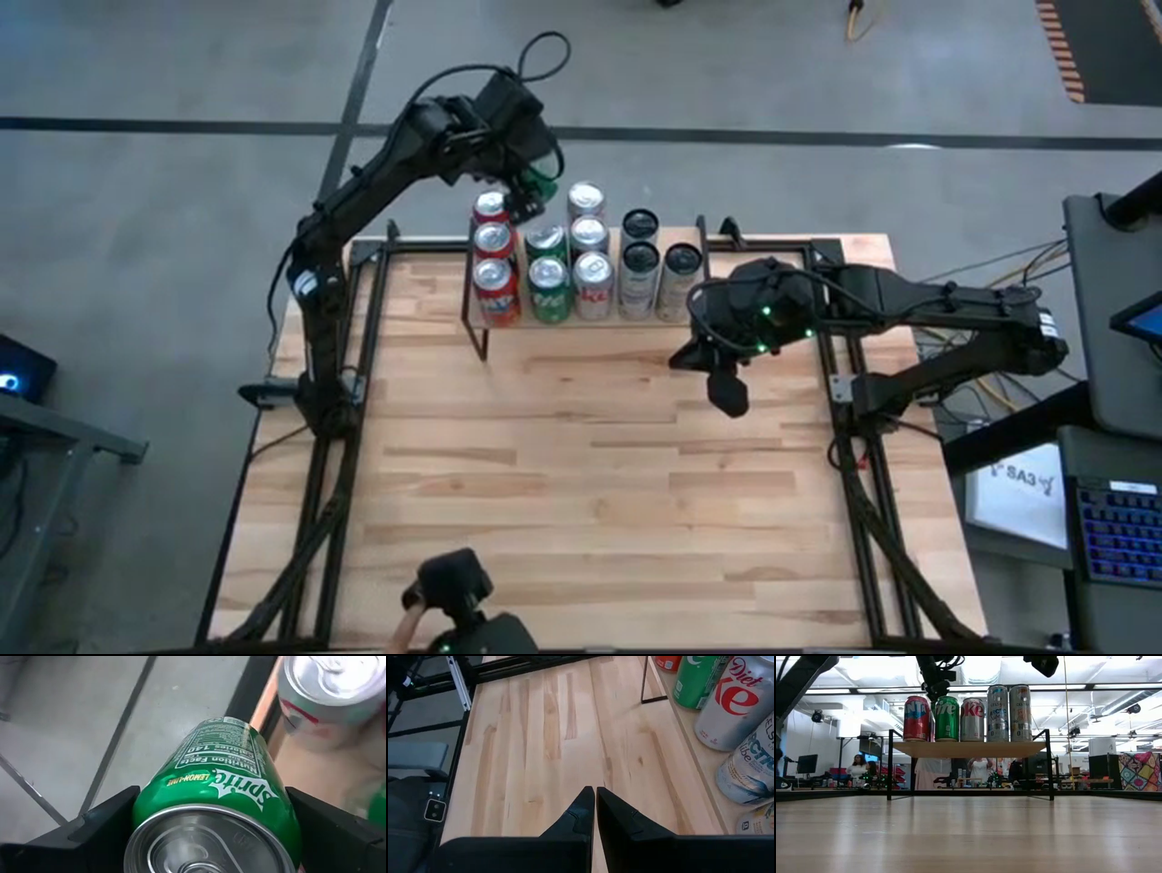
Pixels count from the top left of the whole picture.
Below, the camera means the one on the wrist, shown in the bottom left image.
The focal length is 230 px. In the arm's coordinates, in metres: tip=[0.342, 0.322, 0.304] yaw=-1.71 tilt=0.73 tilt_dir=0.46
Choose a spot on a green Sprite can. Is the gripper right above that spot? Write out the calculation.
Green Sprite can: at (223, 797)
Going straight down, the gripper lands at: (210, 796)
Error right in the image ≈ 0.019 m
Error up in the image ≈ -0.002 m
Image right, in the arm's axes = (cos(yaw), sin(yaw)) = (cos(-1.71), sin(-1.71)) = (-0.139, -0.990)
Image up, in the arm's axes = (-sin(yaw), cos(yaw)) = (0.990, -0.139)
Move = error right · image right + error up · image up = 0.019 · (-0.139, -0.990) + (-0.002) · (0.990, -0.139) = (-0.005, -0.019) m
Target = tip + move = (0.342, 0.322) + (-0.005, -0.019) = (0.337, 0.303) m
Length of the move = √((-0.005)² + (-0.019)²) = 0.01965 m
Lined up (within 0.02 m)? 0.01965 < 0.02, so yes
